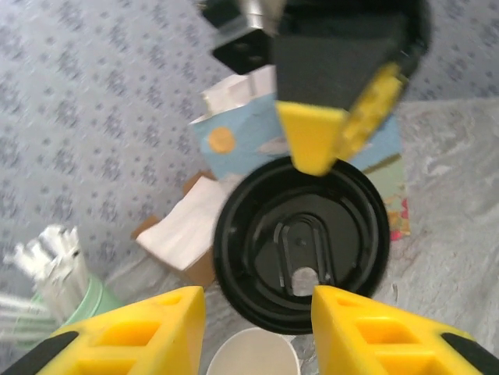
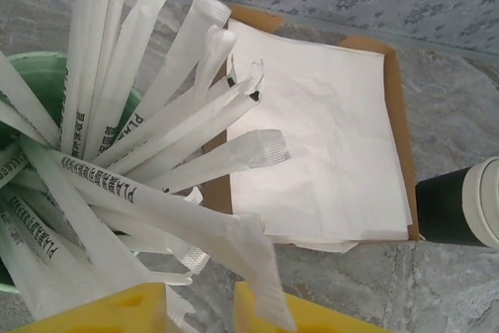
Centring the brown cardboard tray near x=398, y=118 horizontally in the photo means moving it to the left.
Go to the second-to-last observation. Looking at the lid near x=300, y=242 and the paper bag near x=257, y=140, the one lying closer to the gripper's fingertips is the lid.
